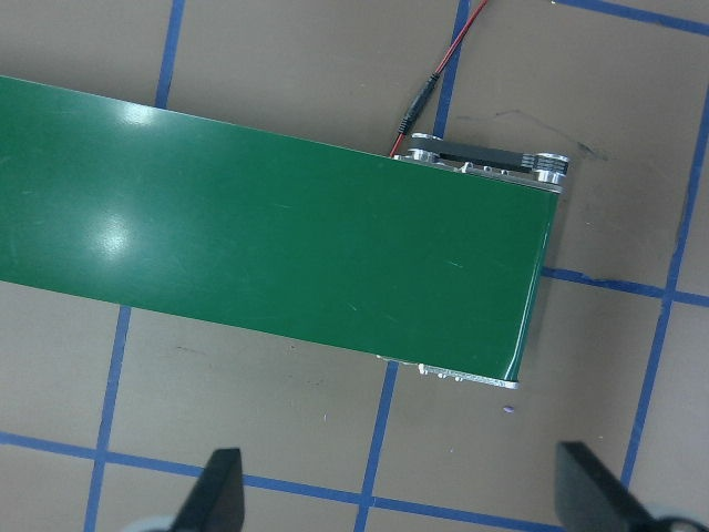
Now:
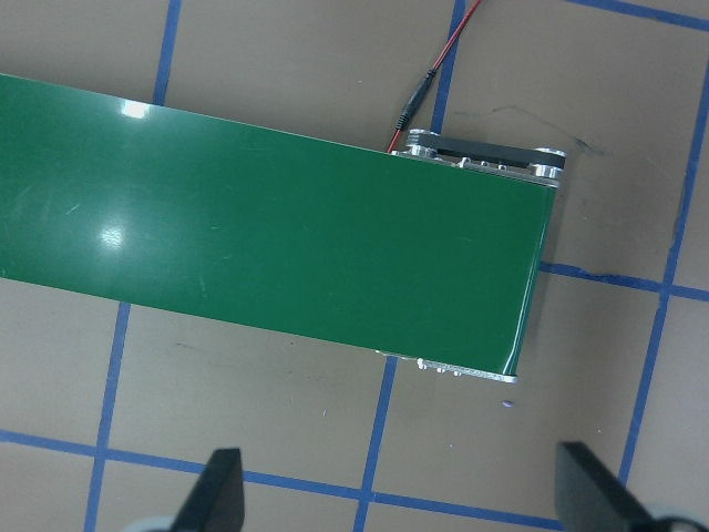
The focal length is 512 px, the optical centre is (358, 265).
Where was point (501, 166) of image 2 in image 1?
[503, 171]
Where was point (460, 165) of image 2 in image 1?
[462, 170]
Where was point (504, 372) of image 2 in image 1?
[505, 378]
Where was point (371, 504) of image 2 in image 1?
[371, 509]
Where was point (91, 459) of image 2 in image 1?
[91, 462]
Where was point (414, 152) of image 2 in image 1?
[417, 156]
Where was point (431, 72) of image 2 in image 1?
[434, 76]
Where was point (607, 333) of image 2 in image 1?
[609, 338]
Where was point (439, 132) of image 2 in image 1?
[441, 136]
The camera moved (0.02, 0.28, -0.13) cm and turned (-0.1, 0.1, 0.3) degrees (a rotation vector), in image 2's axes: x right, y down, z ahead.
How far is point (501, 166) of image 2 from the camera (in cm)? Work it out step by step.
In image 1: (503, 171)
Lens distortion: small
Without the rotation = (503, 171) rotated by (0.1, -0.1, -0.3) degrees = (502, 169)
Parallax in y = 169 - 166 = 3 px, too small to triangulate
Depth by eye ≈ 39.4 cm
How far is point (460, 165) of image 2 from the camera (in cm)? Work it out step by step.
In image 1: (462, 170)
Lens distortion: small
Without the rotation = (462, 170) rotated by (0.1, -0.1, -0.3) degrees = (461, 169)
Parallax in y = 169 - 165 = 4 px, too small to triangulate
Depth by eye ≈ 38.9 cm
